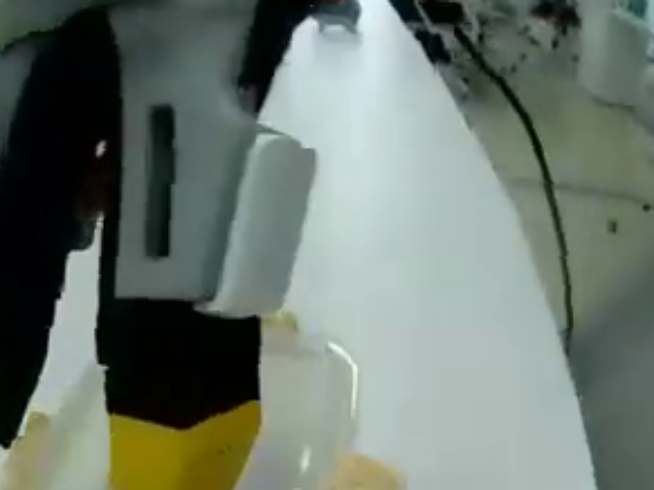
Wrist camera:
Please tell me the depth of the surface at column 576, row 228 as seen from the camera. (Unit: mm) It's about 1885 mm away.
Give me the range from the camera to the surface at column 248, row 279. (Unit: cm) It's 7.5 cm away.
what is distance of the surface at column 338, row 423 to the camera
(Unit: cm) Roughly 22.5 cm.
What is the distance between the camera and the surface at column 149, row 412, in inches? Approximately 3.0 in.
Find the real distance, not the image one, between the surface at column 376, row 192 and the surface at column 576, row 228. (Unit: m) The distance is about 1.815 m.
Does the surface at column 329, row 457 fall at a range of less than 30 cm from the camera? yes
